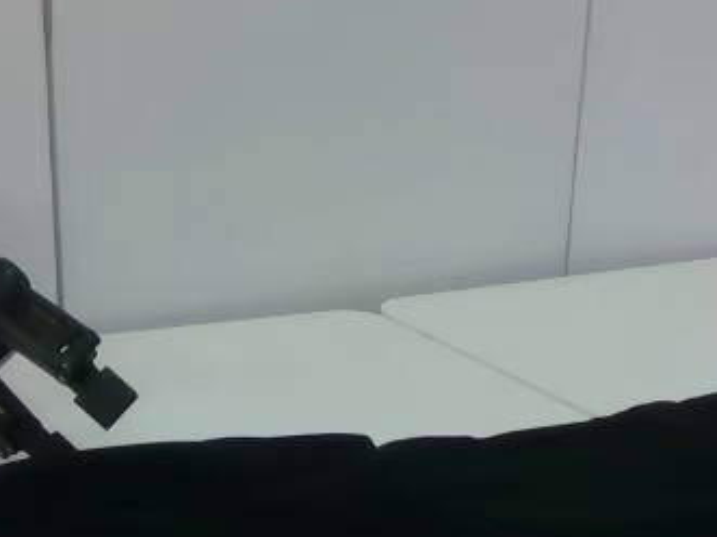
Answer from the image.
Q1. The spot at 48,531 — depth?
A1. The camera is 50.6 centimeters from the spot at 48,531.

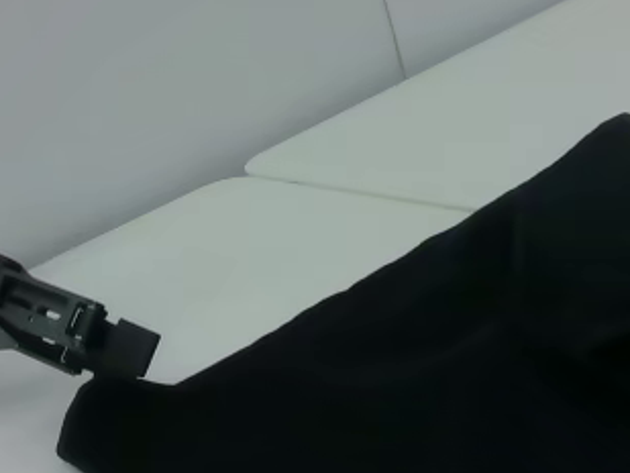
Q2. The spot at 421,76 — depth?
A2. The camera is 97.4 centimeters from the spot at 421,76.

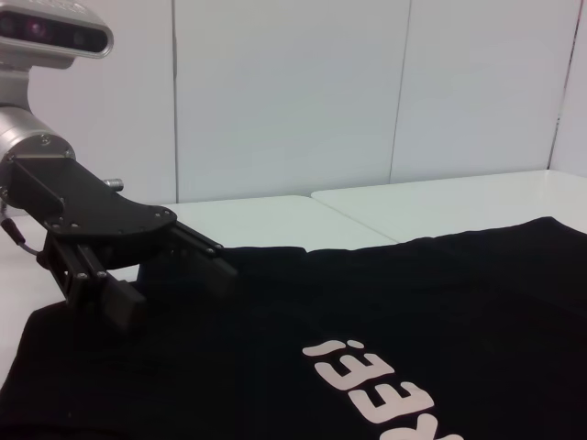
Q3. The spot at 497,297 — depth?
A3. The camera is 55.3 centimeters from the spot at 497,297.

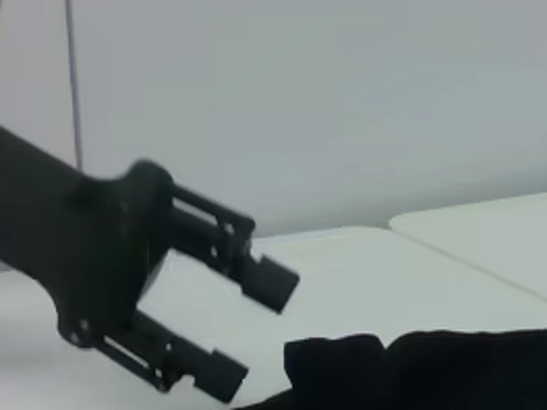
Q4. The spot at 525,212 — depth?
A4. The camera is 91.4 centimeters from the spot at 525,212.

